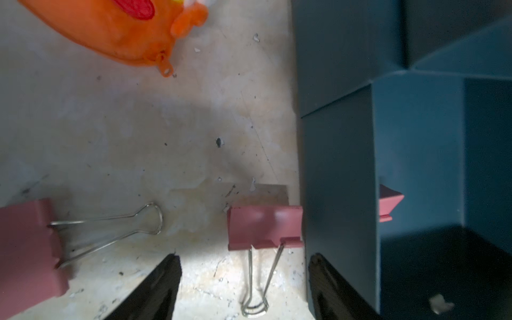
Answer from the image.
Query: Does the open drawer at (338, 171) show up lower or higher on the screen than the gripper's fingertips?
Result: higher
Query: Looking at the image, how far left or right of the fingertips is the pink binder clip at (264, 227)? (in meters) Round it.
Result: 0.01 m to the right
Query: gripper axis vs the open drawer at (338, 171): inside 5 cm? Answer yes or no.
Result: no
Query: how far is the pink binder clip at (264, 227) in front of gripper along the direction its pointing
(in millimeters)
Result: roughly 24 mm
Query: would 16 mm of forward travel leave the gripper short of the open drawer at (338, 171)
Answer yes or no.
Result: yes
